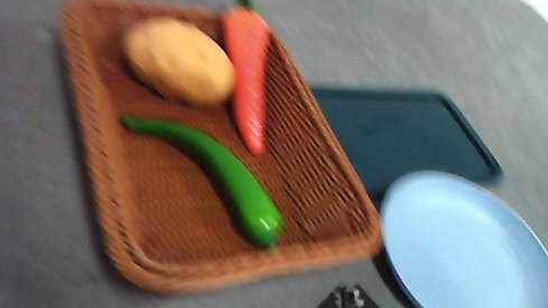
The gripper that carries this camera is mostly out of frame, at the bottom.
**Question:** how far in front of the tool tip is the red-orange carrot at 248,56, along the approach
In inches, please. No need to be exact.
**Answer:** 14 in

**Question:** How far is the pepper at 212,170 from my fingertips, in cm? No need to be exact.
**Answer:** 30 cm

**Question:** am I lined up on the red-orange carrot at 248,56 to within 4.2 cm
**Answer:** No

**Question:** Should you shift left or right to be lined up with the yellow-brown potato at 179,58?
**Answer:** Left

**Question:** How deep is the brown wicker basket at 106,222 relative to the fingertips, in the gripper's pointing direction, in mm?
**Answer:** 163 mm

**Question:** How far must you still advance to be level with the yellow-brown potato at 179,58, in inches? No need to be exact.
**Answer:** 13 in

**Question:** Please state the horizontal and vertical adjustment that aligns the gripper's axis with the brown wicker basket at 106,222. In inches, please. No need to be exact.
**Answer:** Left 6 in and down 2 in

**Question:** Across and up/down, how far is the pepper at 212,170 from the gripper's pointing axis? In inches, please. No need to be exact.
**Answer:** Left 4 in and down 2 in

